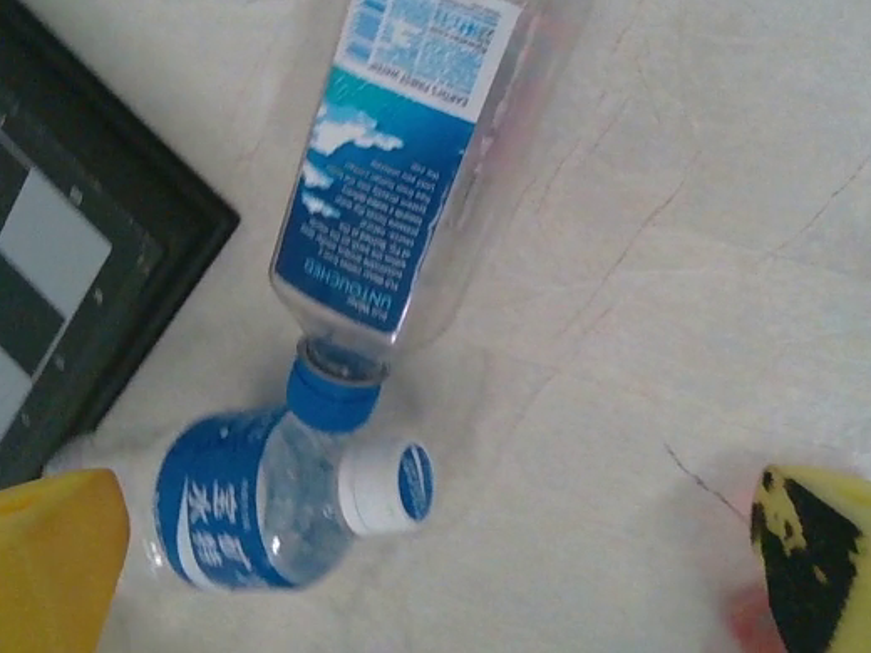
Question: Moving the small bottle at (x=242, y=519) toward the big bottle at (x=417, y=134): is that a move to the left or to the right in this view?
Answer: right

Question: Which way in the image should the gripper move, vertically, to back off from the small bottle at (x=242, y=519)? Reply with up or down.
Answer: up

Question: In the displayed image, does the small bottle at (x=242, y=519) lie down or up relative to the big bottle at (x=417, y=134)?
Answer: down

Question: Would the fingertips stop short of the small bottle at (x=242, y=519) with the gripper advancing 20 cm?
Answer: no

